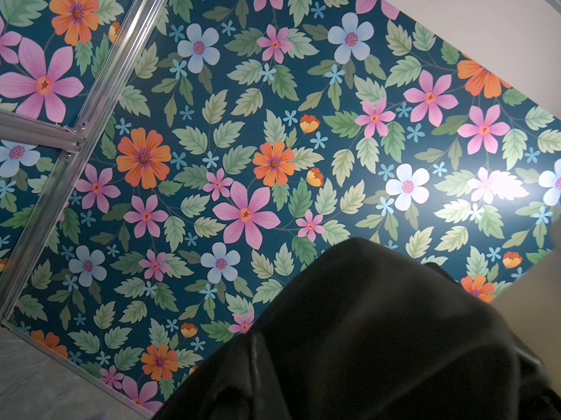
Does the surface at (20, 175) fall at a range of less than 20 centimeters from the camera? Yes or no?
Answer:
no
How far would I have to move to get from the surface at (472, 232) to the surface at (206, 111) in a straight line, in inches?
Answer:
approx. 23.9 inches
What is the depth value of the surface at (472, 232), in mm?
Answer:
approx. 554 millimeters
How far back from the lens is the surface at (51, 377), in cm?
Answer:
approx. 41.5 centimeters
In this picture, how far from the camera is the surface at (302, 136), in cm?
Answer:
approx. 50.6 centimeters
